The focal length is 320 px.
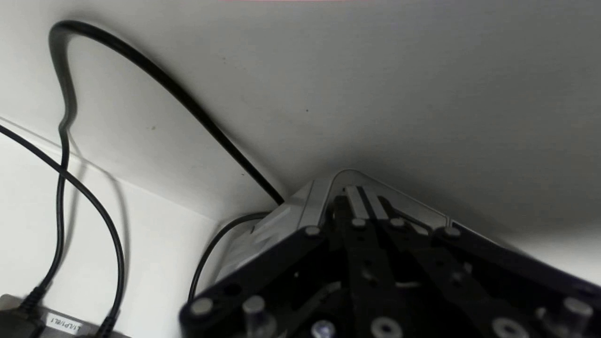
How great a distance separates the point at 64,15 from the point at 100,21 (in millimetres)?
24

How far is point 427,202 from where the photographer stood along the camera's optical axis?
0.690 ft

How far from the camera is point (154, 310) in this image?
0.383 m

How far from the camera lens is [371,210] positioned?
142 millimetres

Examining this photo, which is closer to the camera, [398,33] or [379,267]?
[379,267]

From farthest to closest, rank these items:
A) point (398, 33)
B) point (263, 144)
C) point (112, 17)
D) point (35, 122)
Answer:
point (35, 122) → point (263, 144) → point (112, 17) → point (398, 33)

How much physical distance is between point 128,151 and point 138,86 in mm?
134

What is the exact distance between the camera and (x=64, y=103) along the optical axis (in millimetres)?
271

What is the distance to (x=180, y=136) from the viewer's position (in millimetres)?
250

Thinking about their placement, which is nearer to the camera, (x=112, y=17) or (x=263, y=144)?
(x=112, y=17)

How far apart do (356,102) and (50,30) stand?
17.4 centimetres

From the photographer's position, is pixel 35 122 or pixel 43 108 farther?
pixel 35 122

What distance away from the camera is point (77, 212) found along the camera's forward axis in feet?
1.255

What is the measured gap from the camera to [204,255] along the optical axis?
404mm

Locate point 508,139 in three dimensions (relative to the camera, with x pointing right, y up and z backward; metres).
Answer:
(0.094, 0.013, -0.142)

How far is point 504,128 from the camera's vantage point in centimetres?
13.7

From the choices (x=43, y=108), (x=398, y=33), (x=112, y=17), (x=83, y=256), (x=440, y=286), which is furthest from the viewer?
(x=83, y=256)

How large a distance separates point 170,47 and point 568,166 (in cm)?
19.6

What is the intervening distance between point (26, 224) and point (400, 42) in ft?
1.425

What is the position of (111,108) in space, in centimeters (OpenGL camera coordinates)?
(-14.2, 4.7, -24.8)

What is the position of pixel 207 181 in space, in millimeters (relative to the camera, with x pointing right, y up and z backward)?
(-86, -13, -315)

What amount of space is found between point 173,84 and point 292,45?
0.288 feet

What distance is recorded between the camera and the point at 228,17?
0.445ft
